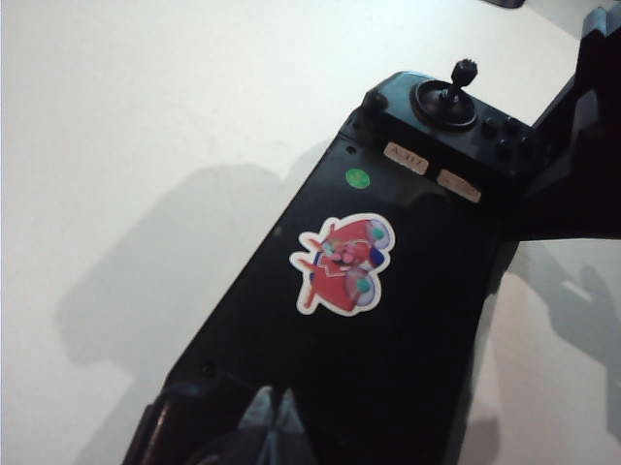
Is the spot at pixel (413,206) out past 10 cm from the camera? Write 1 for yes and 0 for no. 1
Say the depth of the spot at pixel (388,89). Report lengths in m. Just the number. 0.192
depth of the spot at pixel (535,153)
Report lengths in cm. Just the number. 19.2
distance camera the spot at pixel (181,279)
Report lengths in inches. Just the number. 6.3
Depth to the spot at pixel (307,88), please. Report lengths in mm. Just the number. 231
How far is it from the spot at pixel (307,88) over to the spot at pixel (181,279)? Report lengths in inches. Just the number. 4.9
